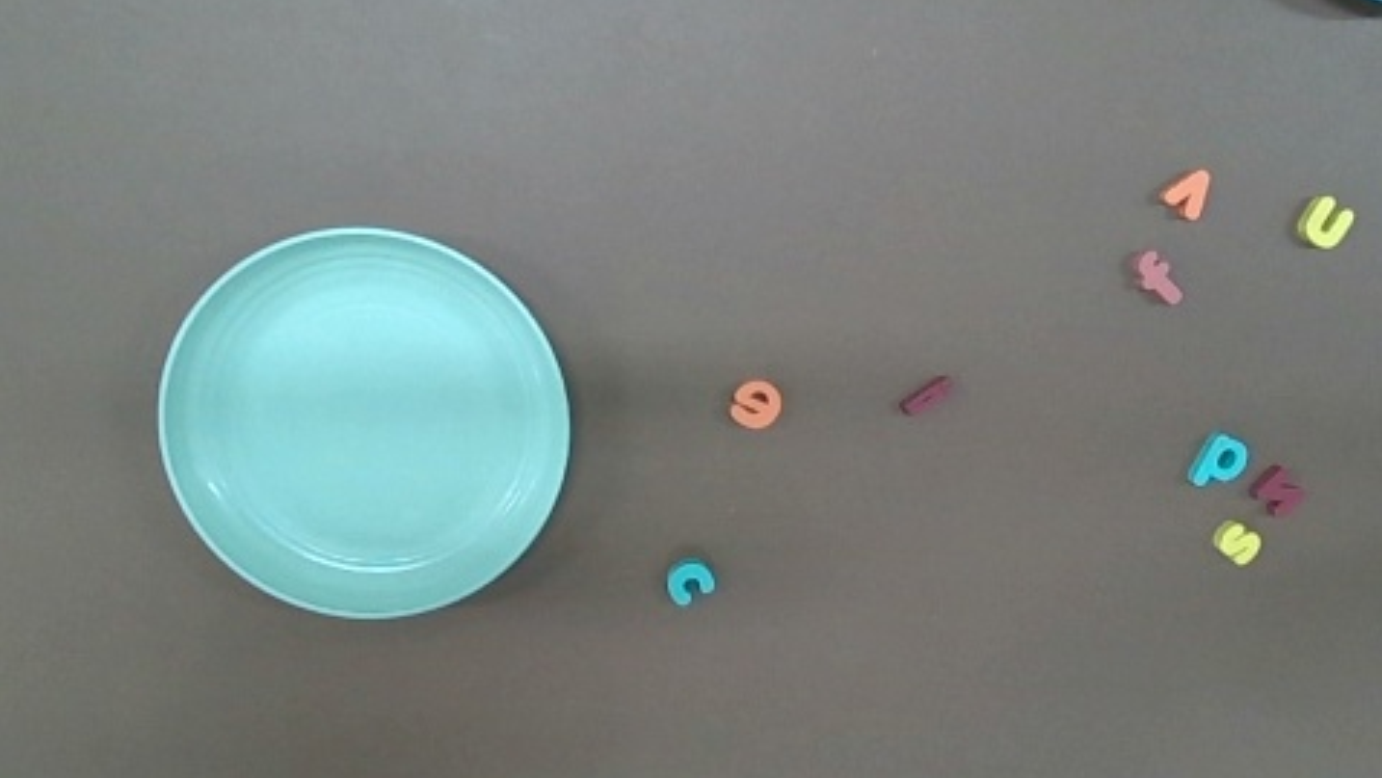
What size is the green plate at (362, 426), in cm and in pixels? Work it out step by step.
Real size ≈ 20.0 cm
Opposite edges: (157, 425), (571, 425)
Size in pixels = 571 - 157 = 414 px
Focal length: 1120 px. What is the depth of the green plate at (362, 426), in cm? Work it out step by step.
Depth = focal length · real size / size in pixels = 1120 · 20.0 / 414 = 54.1 cm
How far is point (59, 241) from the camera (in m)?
0.54
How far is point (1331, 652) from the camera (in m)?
0.66
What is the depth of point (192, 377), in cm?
54.4
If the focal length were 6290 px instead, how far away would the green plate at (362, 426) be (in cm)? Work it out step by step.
Depth = focal length · real size / size in pixels = 6290 · 20.0 / 414 = 303.9 cm
